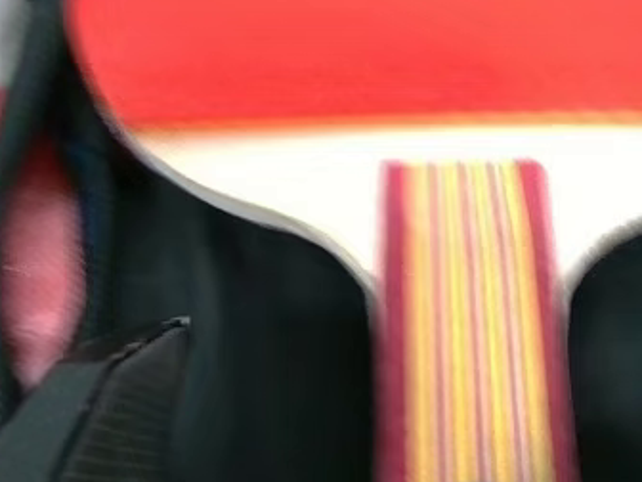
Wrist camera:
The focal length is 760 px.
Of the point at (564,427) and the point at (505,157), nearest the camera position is the point at (564,427).
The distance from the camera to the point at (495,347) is 0.11 m.
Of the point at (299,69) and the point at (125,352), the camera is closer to the point at (125,352).
